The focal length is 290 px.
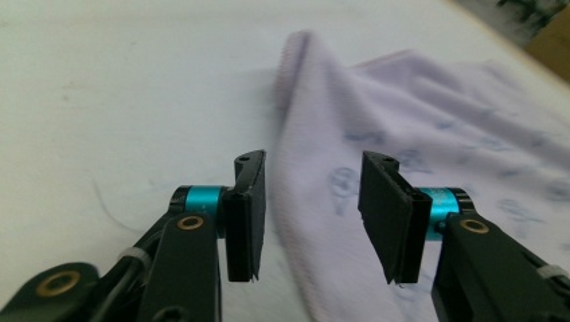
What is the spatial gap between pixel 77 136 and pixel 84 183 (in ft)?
0.09

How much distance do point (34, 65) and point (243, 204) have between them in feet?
0.57

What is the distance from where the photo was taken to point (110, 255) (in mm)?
117

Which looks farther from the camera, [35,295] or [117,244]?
[117,244]

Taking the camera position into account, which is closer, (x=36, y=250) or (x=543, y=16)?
(x=36, y=250)

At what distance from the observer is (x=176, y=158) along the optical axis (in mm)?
152

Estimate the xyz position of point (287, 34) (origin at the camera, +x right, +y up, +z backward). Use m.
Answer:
(0.003, 0.111, -0.256)

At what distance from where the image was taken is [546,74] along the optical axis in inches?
15.10

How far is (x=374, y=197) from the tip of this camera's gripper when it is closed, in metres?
0.03

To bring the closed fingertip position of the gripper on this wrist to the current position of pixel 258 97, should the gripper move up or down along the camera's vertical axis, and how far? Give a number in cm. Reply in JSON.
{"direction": "up", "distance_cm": 4.9}

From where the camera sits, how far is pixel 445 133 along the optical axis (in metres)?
0.23

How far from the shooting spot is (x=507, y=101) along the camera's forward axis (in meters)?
0.30

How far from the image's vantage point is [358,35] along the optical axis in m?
0.29

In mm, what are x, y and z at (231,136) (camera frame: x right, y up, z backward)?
(-31, 14, -171)

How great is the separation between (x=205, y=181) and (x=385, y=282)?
0.10 metres

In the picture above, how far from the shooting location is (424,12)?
395 millimetres

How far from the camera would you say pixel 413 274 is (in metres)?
0.07

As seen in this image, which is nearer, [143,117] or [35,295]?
[35,295]

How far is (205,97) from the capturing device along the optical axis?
18.4 centimetres

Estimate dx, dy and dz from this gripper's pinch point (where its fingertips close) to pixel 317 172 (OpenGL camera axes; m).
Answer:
(0.009, -0.001, -0.056)

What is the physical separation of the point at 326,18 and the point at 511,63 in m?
0.26

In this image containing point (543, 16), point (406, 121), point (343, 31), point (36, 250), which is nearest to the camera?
point (36, 250)

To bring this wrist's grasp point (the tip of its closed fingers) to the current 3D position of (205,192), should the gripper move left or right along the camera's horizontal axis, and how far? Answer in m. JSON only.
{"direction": "left", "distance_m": 0.033}

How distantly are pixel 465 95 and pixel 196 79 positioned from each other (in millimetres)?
240

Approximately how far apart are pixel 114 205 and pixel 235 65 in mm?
128

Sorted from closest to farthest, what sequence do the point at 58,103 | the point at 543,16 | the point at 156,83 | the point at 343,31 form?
1. the point at 58,103
2. the point at 156,83
3. the point at 343,31
4. the point at 543,16

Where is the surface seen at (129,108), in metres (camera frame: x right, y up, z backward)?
(-0.087, 0.029, -0.163)
